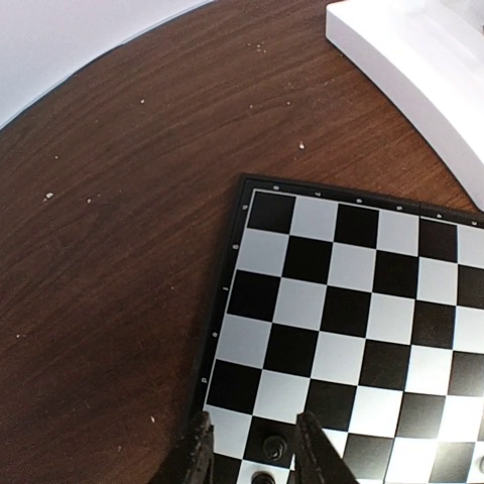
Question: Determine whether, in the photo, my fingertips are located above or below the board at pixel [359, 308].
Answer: Below

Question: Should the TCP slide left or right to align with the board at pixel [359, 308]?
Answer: Right

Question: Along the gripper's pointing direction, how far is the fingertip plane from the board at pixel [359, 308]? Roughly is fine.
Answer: ~5 inches

